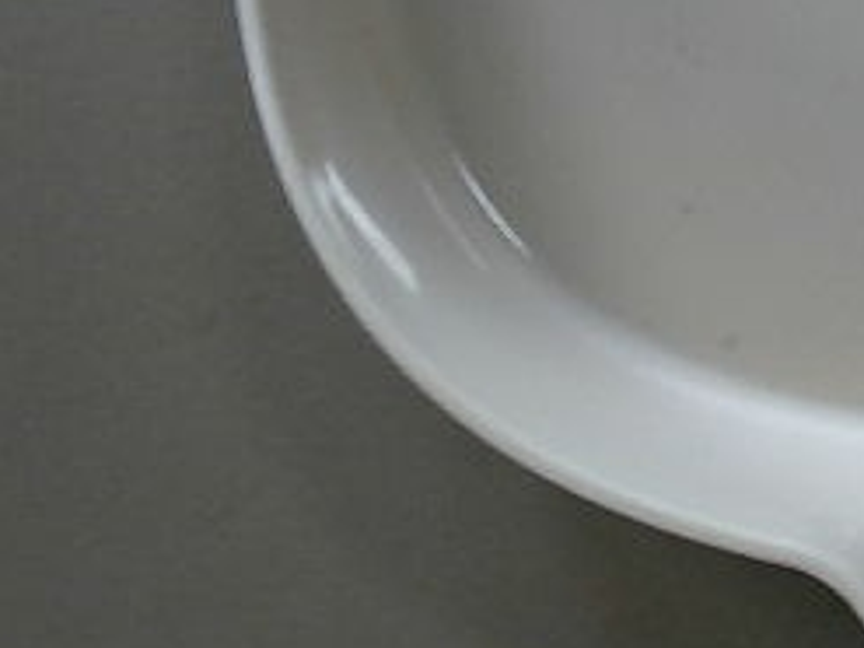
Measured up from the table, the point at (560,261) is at 0.0 centimeters.
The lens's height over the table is 27.5 centimeters.
